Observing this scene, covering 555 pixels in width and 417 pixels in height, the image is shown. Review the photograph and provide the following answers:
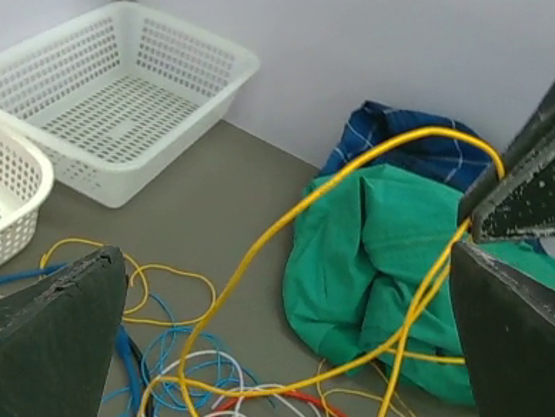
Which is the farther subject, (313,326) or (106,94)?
(106,94)

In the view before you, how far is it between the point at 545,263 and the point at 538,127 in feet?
1.524

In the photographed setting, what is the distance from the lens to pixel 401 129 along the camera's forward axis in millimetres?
710

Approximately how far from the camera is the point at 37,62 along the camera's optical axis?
0.748 meters

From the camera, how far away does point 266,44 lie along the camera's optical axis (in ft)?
2.690

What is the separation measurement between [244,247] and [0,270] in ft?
0.894

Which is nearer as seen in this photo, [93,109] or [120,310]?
[120,310]

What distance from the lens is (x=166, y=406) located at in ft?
1.729

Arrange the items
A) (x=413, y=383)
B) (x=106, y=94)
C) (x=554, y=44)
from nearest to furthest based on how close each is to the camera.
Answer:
1. (x=413, y=383)
2. (x=554, y=44)
3. (x=106, y=94)

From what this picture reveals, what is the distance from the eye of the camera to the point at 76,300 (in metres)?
0.116

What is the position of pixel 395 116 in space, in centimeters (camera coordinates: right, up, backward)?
(15.2, 11.8, -71.0)

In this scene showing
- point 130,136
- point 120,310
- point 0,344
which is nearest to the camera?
point 0,344

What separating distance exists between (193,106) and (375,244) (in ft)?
1.399

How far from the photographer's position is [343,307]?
59.6 cm

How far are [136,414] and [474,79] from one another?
21.66 inches

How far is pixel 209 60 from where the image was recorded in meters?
0.856

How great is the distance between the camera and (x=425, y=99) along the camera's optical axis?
2.447 ft

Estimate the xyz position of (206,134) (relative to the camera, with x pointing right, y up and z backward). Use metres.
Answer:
(-0.107, 0.111, -0.834)

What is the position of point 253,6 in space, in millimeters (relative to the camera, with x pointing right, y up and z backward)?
(-35, 292, -795)

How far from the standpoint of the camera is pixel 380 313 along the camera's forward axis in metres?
0.567

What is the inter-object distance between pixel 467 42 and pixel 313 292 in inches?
14.29

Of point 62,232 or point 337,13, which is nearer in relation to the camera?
point 62,232

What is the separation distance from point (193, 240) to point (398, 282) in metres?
0.255
